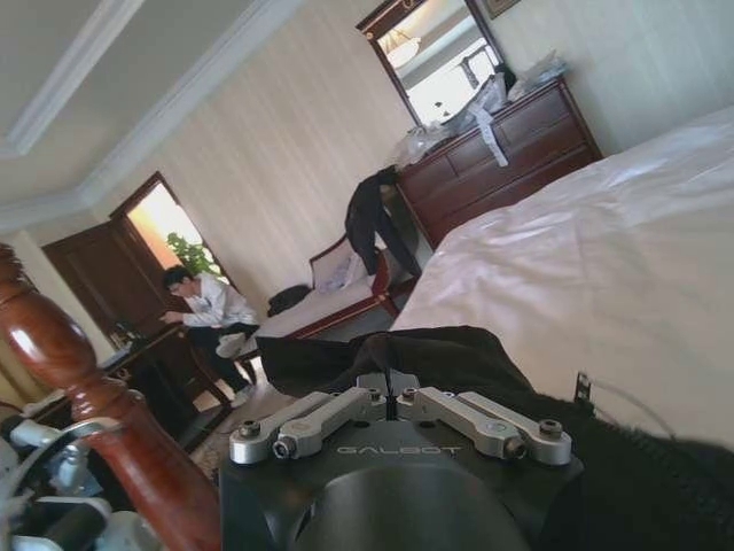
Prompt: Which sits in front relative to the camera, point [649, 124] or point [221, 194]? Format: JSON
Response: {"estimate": "point [649, 124]"}

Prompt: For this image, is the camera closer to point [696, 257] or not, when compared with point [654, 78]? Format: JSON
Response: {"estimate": true}

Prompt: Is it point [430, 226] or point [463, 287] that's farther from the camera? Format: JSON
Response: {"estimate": "point [430, 226]"}

